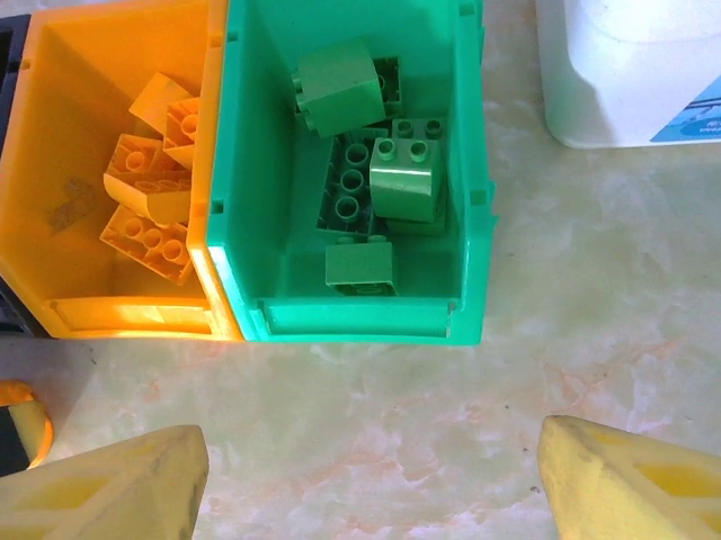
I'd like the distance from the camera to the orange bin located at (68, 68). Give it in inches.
Somewhere near 10.0 inches.
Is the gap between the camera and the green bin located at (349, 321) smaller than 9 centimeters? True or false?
False.
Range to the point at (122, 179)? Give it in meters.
About 0.239 meters from the camera.
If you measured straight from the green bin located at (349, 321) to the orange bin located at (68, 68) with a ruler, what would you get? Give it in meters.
About 0.224 meters apart.
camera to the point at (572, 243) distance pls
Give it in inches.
It's about 9.5 inches away.
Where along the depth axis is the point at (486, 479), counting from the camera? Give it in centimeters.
Approximately 22.5 centimeters.
